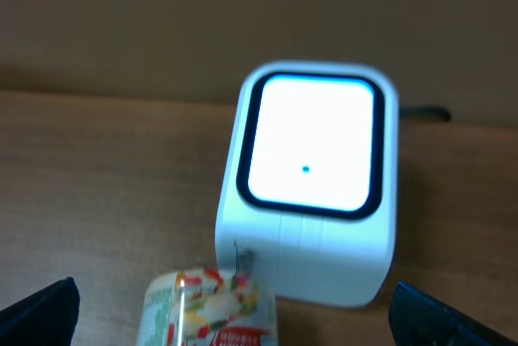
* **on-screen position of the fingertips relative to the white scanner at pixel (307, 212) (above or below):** Below
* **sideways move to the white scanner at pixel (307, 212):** Right by 37 mm
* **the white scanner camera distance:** 167 mm
